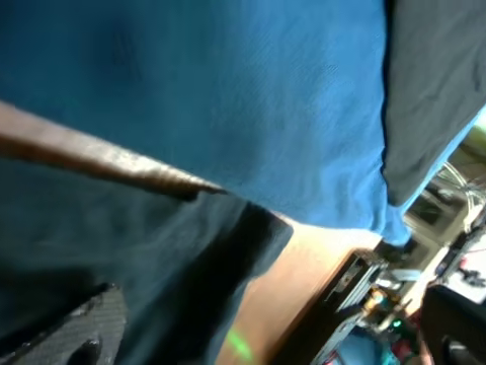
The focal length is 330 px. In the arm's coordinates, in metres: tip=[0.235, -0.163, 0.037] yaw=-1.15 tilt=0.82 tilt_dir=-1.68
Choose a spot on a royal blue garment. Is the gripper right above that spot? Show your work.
Royal blue garment: at (204, 101)
Spot straight below the gripper: (194, 219)
Error right in the picture ≈ 0.010 m
Error up in the picture ≈ 0.046 m
Picture right, in the arm's axes = (cos(yaw), sin(yaw)) = (cos(-1.15), sin(-1.15)) = (0.408, -0.913)
Picture up, in the arm's axes = (-sin(yaw), cos(yaw)) = (0.913, 0.408)
Move = error right · picture right + error up · picture up = 0.010 · (0.408, -0.913) + 0.046 · (0.913, 0.408) = (0.046, 0.010) m
New position = tip + move = (0.235, -0.163) + (0.046, 0.010) = (0.281, -0.153) m
Distance to move = √(0.046² + 0.010²) = 0.047 m
Lined up (within 0.02 m)? 0.047 ≥ 0.02, so no
